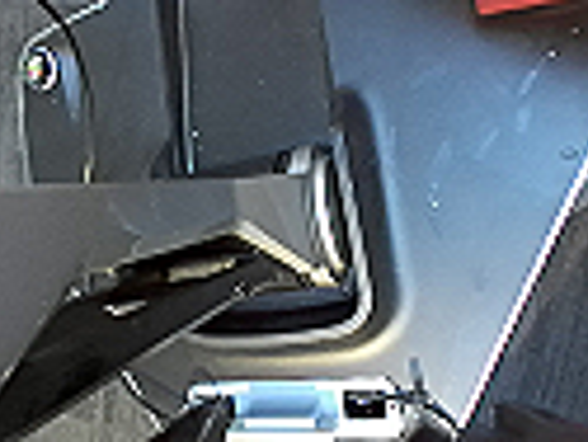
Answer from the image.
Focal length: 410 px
Operator: Need depth of point <562, 303> from the camera. Measure in cm. No need to be exact. Leave out the unit.
Robot: 57
Operator: Let me know the depth of point <533, 336>. Measure in cm. No need to be exact. Leave out the unit.
Robot: 58
Operator: How far does the camera sit from point <580, 246>, in cm? No need to be exact. Leave out the unit.
Robot: 55
Operator: What is the distance between the camera and point <519, 359>, in cm? No need to be exact. Leave out the unit.
Robot: 60
